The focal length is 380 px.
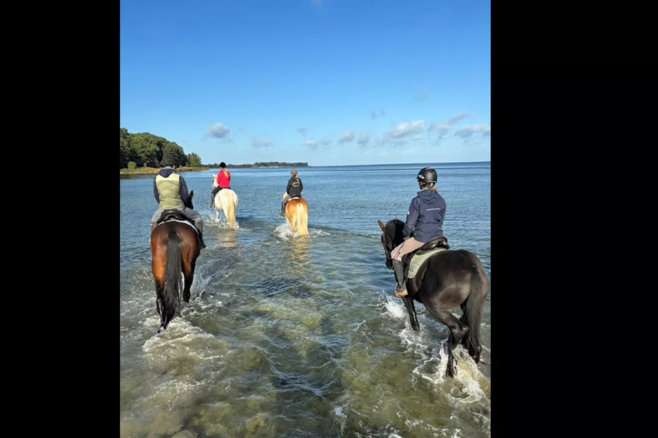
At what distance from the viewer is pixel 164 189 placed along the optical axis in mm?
8109

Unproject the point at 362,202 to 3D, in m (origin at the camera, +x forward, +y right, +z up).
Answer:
(31.53, 2.83, 1.43)

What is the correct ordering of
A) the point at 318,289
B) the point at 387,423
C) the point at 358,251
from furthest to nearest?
the point at 358,251 → the point at 318,289 → the point at 387,423

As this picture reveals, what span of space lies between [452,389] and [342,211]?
825 inches

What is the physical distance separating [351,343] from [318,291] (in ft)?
9.43

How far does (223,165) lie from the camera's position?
1906cm

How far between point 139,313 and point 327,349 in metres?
4.35

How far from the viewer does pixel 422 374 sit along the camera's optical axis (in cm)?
582

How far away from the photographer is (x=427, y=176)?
6379 mm

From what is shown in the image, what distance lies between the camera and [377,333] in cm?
732

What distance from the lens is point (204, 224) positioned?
20.1 m

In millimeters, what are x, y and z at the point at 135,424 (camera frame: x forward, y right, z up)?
(4703, -2421, -2570)

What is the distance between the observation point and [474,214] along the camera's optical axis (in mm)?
22219

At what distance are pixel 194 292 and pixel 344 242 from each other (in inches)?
294

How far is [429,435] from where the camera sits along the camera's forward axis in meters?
4.55

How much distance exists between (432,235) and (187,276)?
5.10m

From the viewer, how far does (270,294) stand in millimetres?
9523

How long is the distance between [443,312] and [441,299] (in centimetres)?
23

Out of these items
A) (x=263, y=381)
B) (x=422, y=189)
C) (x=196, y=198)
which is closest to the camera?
(x=263, y=381)

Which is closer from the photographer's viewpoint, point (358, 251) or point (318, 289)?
point (318, 289)

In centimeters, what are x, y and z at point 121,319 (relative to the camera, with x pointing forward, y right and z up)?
(803, -443, -215)

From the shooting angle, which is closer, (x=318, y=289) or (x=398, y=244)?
(x=398, y=244)

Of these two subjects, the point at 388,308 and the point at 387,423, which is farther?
the point at 388,308
